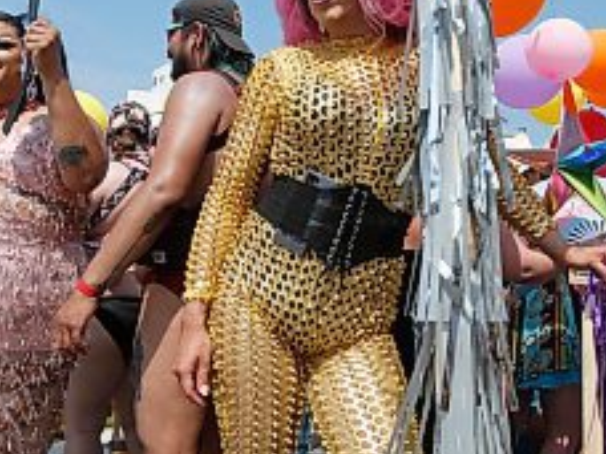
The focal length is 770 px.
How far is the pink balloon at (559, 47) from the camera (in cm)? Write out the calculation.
Edges: (525, 50), (593, 50)
Physical size ≈ 30.9 cm
Size in pixels = 593 - 525 = 68 px
Depth = focal length * physical size / size in pixels = 770 * 30.9 / 68 = 349.9 cm
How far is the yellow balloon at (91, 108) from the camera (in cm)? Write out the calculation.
Edges: (77, 90), (106, 133)
Physical size ≈ 32.2 cm
Size in pixels = sqrt((106 - 77)^2 + (133 - 90)^2) = 52 px
Depth = focal length * physical size / size in pixels = 770 * 32.2 / 52 = 476.8 cm
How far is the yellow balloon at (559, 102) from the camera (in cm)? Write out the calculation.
Edges: (534, 118), (583, 91)
Physical size ≈ 35.3 cm
Size in pixels = sqrt((583 - 534)^2 + (118 - 91)^2) = 56 px
Depth = focal length * physical size / size in pixels = 770 * 35.3 / 56 = 485.4 cm
